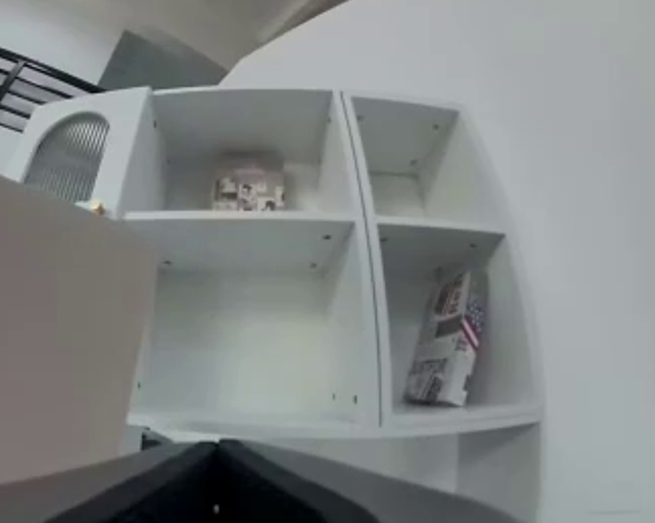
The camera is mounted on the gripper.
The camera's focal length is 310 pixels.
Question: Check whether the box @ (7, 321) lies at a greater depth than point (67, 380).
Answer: No

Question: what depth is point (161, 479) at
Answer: About 6.4 centimeters

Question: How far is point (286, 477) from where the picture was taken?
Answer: About 7.5 centimeters

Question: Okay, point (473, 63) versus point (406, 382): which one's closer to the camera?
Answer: Point (406, 382)

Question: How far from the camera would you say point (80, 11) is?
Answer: About 209.4 centimeters

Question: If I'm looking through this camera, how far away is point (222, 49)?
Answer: About 347.8 centimeters

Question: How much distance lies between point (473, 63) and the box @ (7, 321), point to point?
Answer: About 115.1 centimeters

